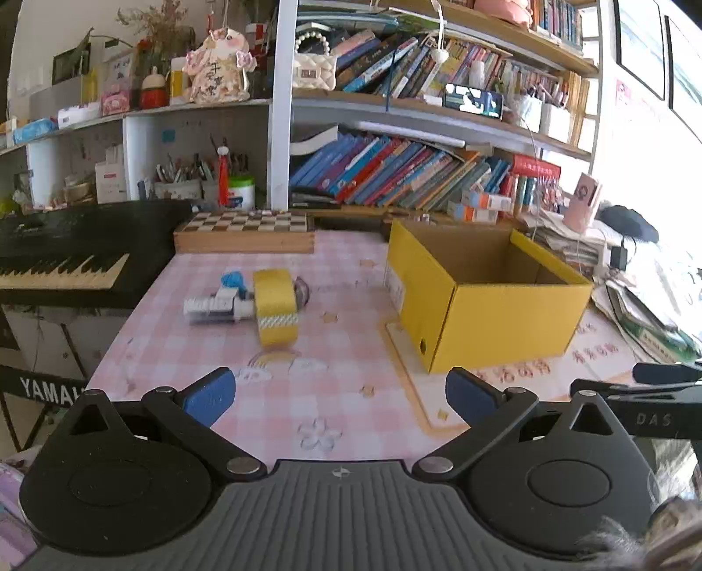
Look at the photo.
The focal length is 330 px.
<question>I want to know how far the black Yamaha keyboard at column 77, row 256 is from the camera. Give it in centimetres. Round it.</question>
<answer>53</answer>
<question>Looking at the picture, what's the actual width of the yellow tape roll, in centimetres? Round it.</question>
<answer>4</answer>
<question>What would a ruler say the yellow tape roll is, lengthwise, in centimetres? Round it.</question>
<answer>9</answer>
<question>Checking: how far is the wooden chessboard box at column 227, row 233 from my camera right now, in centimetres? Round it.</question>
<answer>60</answer>
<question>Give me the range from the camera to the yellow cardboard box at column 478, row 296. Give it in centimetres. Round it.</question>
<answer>32</answer>
